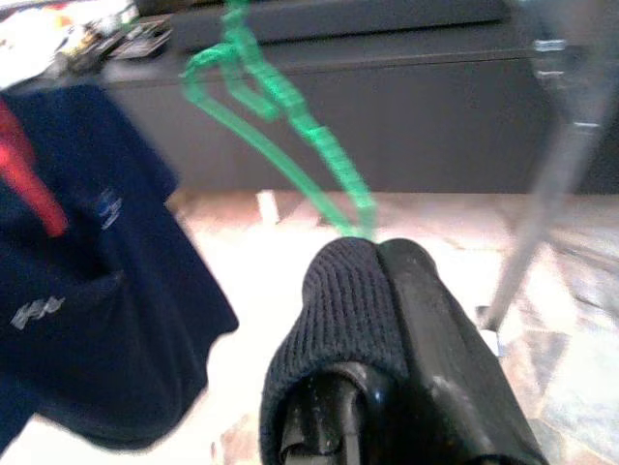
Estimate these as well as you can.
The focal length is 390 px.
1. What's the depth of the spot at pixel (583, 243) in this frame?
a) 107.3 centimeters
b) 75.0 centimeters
a
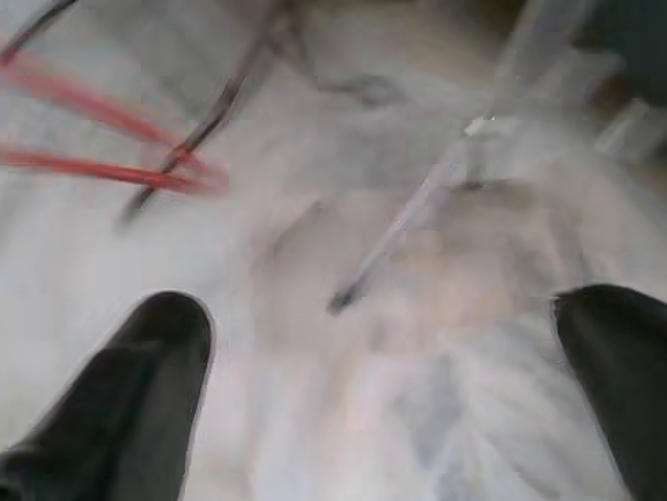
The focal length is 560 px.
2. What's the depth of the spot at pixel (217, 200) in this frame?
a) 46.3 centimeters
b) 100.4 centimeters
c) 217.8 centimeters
b
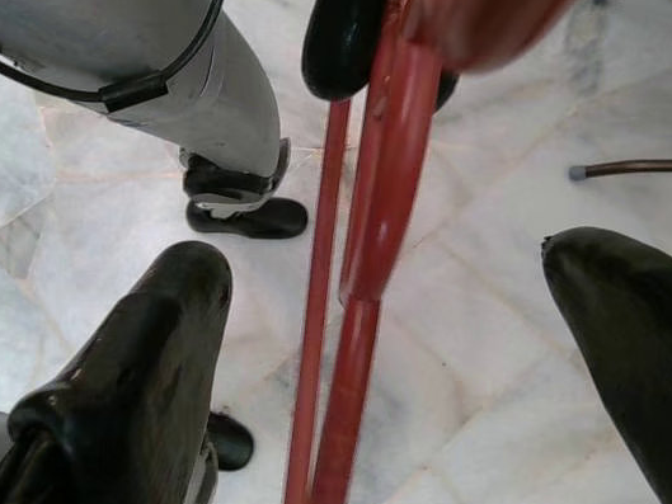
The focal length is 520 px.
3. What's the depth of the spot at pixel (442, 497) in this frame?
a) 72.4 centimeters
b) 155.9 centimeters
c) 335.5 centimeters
a
